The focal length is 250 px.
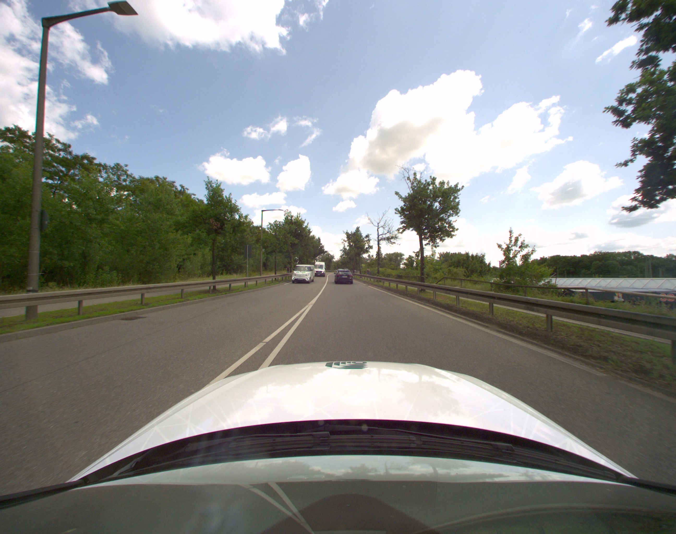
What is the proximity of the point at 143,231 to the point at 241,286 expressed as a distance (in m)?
7.07

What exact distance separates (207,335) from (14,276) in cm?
1387

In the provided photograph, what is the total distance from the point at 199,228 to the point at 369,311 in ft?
39.4

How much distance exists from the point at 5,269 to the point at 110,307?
6.76 meters

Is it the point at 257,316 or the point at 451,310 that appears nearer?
the point at 257,316

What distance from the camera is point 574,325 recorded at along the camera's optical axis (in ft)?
20.6

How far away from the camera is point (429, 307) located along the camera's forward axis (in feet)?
31.4

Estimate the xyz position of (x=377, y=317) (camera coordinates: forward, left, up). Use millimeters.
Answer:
(7727, -1066, -1569)

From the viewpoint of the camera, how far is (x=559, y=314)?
499cm

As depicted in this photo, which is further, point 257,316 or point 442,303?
point 442,303

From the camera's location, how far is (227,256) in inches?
1251

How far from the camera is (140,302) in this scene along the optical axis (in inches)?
396

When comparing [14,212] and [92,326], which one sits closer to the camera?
[92,326]

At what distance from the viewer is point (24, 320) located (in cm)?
669

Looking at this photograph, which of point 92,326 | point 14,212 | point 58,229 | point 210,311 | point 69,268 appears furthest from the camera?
point 69,268

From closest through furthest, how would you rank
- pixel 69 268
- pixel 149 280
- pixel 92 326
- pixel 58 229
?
pixel 92 326
pixel 58 229
pixel 69 268
pixel 149 280

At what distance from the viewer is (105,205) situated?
42.3 ft

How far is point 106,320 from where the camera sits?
7.48 m

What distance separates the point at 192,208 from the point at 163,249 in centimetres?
742

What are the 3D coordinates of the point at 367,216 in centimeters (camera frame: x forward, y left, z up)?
(2624, -261, 501)

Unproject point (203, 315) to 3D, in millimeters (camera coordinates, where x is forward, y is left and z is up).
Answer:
(8390, 4624, -1630)

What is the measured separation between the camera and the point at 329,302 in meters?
11.1

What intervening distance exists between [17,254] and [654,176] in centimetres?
1981
